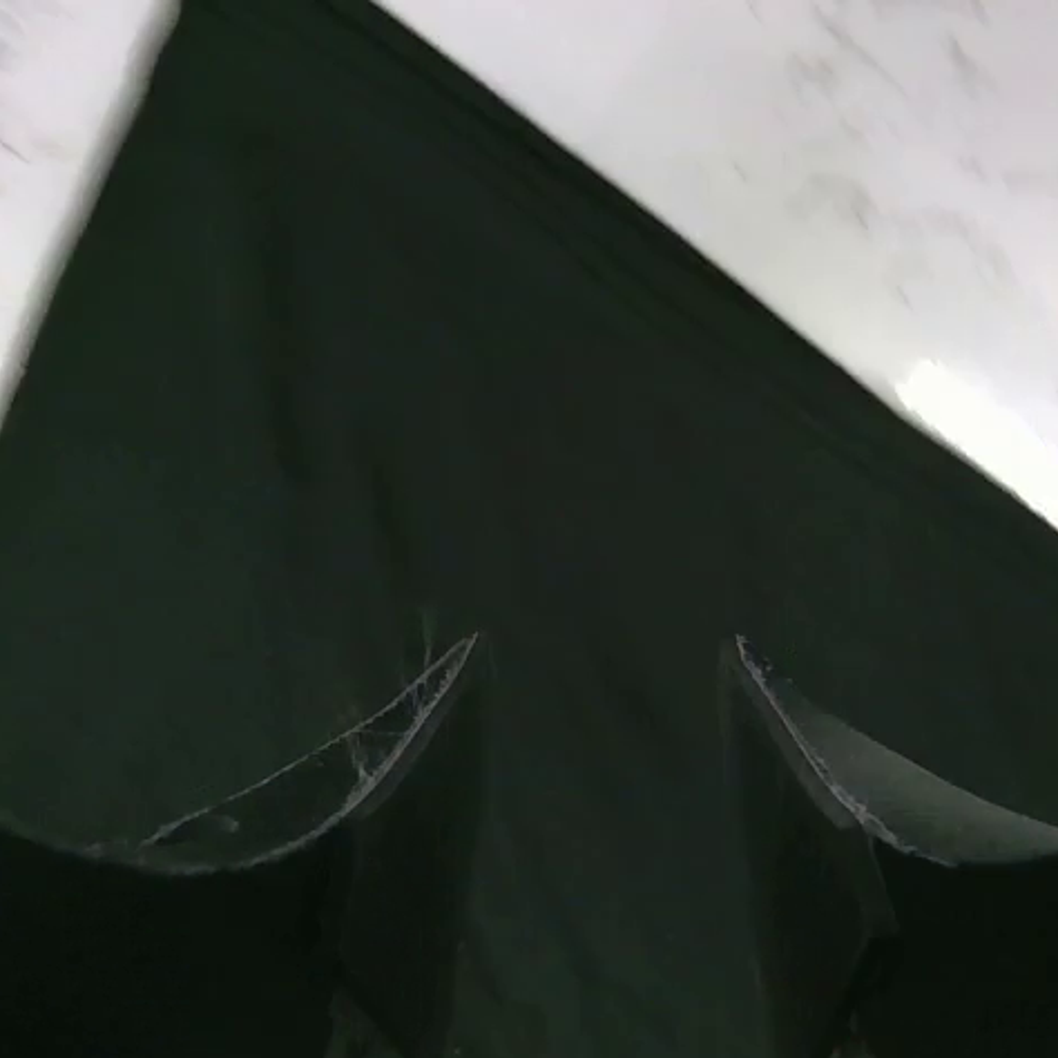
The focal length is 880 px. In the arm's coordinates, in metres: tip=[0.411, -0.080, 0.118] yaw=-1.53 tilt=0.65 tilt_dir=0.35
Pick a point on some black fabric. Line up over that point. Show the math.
Black fabric: at (378, 391)
Spot straight below the gripper: (693, 516)
Gap right in the image: about -0.097 m
Gap up in the image: about 0.035 m
Image right, in the arm's axes = (cos(yaw), sin(yaw)) = (cos(-1.53), sin(-1.53)) = (0.041, -0.999)
Image up, in the arm's axes = (-sin(yaw), cos(yaw)) = (0.999, 0.041)
Move = gap right * image right + gap up * image up = -0.097 * (0.041, -0.999) + 0.035 * (0.999, 0.041) = (0.031, 0.098) m
New position = tip + move = (0.411, -0.080) + (0.031, 0.098) = (0.442, 0.018) m
Distance to move = sqrt(0.031^2 + 0.098^2) = 0.103 m
Lined up before moving (within 0.02 m)? 0.103 >= 0.02, so no
